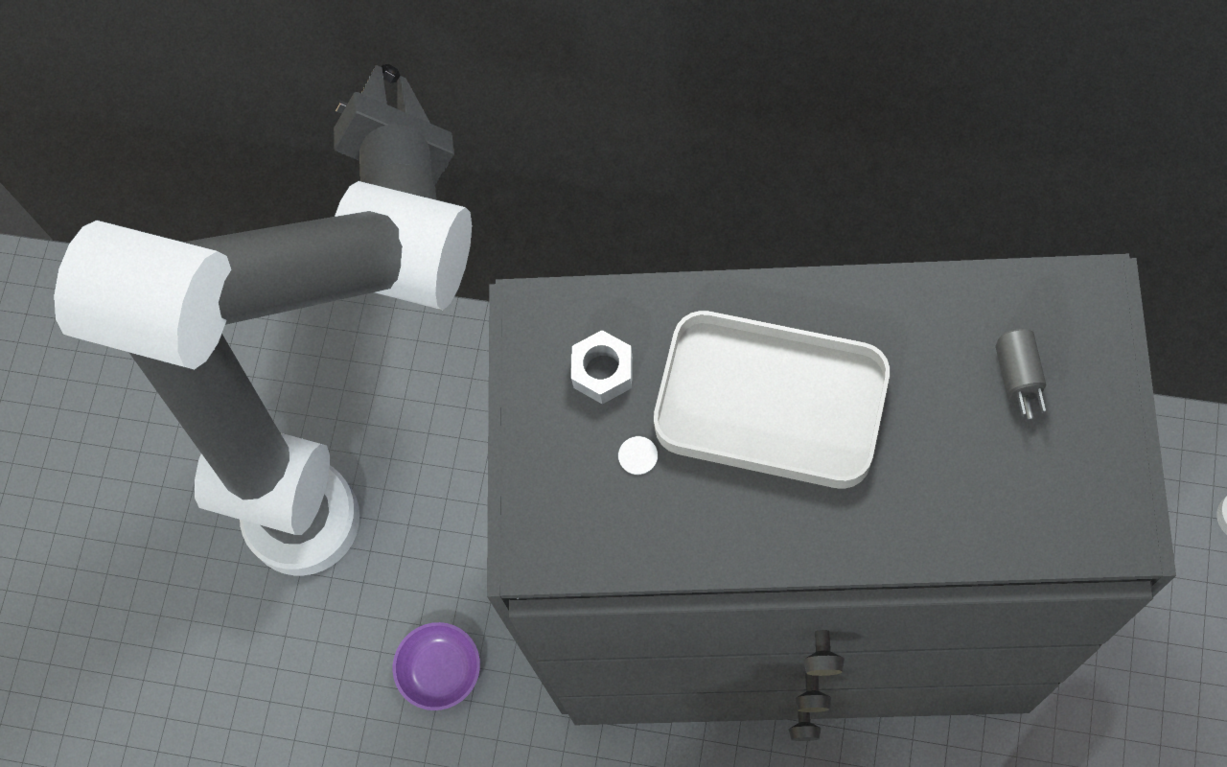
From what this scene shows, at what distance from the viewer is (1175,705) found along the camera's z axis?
1.55m

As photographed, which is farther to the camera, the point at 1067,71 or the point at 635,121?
the point at 635,121

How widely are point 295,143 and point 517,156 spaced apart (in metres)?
0.27

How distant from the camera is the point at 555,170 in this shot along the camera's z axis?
1.97 metres

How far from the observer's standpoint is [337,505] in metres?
1.63

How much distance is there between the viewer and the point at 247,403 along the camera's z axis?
52.98 inches

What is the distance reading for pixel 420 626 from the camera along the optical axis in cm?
160.1

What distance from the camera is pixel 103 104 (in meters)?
2.02

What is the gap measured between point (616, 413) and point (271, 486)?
443mm

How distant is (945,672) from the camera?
4.381ft

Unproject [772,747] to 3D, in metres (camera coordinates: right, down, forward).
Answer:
(0.143, 0.329, 1.562)

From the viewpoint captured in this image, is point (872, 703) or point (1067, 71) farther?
point (1067, 71)

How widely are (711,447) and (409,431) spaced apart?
61.8cm

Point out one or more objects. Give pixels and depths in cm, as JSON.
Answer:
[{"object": "bowl", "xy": [436, 666], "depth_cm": 160.2}, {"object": "charger", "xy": [1021, 369], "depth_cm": 109.7}]

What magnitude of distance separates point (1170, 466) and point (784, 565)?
2.195 feet

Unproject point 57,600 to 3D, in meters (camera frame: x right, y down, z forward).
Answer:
(-0.531, 0.207, 1.651)

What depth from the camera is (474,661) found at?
62.65 inches

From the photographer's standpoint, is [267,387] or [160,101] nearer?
[267,387]
